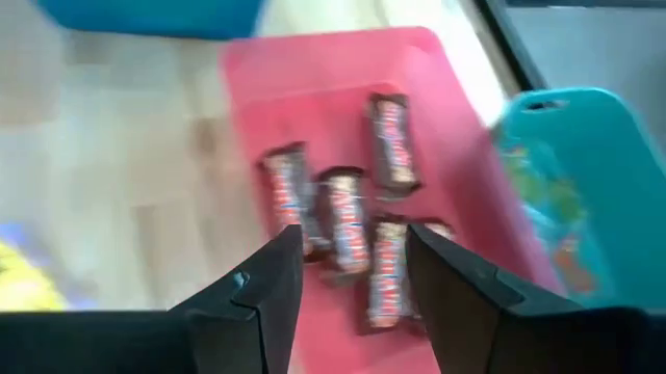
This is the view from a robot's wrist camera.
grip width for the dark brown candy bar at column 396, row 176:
3 cm.
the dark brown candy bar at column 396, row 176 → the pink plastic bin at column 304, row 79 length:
12 cm.
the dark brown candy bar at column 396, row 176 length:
10 cm.
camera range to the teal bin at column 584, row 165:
33 cm.
